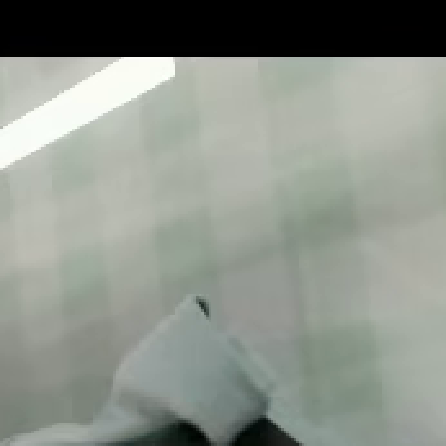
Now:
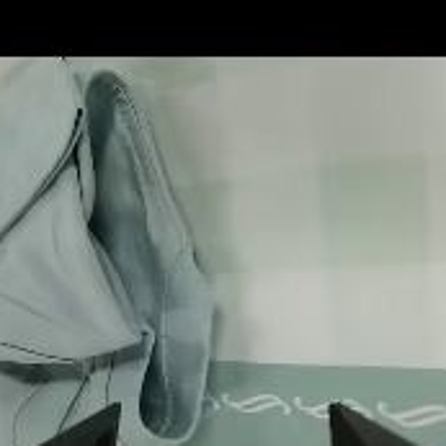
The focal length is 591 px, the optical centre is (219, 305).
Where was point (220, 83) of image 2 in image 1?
out of view
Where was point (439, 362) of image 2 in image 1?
out of view
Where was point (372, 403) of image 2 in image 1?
out of view
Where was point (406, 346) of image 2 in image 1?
out of view
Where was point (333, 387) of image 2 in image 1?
out of view
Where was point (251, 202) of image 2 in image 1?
out of view
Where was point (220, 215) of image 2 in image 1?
out of view
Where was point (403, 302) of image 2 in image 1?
out of view
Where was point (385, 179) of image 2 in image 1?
out of view
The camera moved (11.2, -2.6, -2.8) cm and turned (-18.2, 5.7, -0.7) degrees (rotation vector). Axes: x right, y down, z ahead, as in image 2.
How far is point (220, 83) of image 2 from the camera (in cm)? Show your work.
In image 1: out of view, so can't triangulate
Depth: about 24.1 cm
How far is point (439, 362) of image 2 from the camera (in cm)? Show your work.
In image 1: out of view, so can't triangulate
Depth: about 22.1 cm
